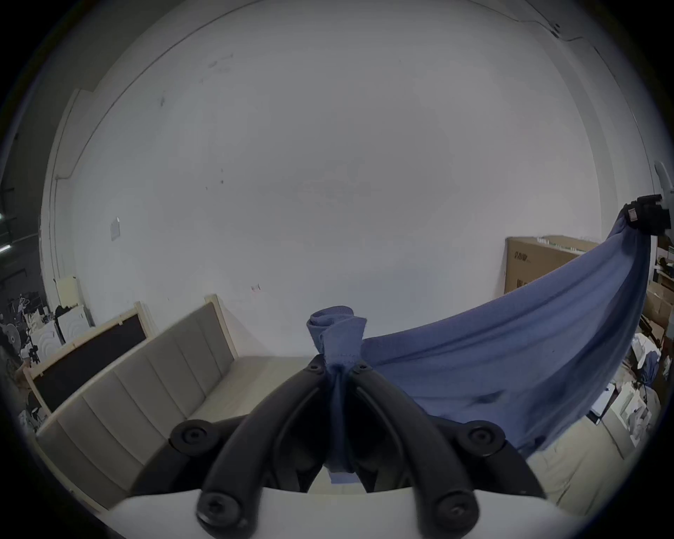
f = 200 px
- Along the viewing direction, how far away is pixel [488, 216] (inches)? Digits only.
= 28.8
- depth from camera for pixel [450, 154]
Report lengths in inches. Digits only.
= 27.1
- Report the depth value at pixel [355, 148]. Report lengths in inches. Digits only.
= 28.8
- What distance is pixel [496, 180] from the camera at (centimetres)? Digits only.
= 68.0
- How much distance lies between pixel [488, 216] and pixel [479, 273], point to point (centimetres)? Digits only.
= 27.7
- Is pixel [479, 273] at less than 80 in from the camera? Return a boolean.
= true
